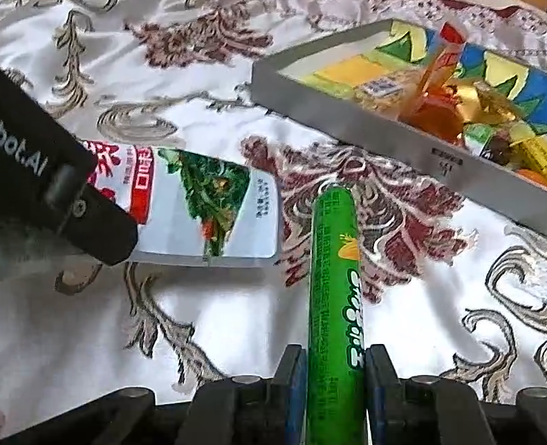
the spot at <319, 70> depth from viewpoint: 50.0 centimetres
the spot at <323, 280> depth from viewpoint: 16.1 centimetres
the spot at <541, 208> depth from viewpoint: 31.2 centimetres
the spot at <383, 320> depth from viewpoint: 25.7 centimetres
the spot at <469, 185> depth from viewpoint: 33.9 centimetres
